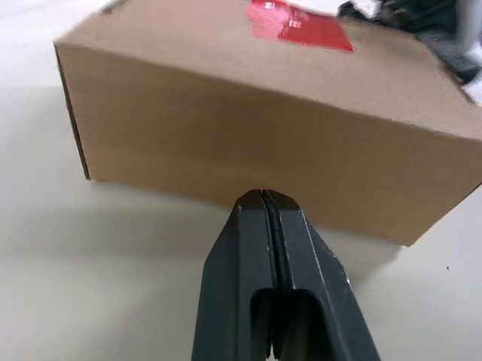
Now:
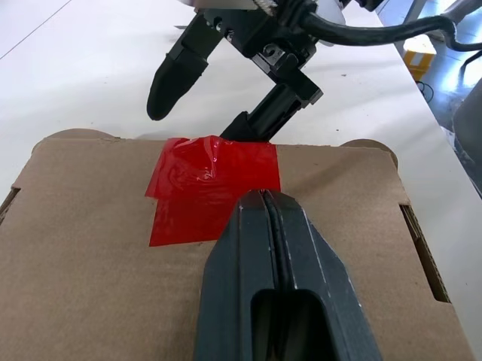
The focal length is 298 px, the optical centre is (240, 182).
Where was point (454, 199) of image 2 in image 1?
out of view
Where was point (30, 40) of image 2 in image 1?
out of view
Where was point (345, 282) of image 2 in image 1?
on the gripper
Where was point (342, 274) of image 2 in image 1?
on the gripper
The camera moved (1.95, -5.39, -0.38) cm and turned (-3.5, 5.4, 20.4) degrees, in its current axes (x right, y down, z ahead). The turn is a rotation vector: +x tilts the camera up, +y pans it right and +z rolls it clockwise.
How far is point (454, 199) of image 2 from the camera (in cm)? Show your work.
Match in image 1: out of view, so can't triangulate
Depth ~ 19.5 cm
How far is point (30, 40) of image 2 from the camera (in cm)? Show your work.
Match in image 1: out of view, so can't triangulate
Depth ~ 31.8 cm
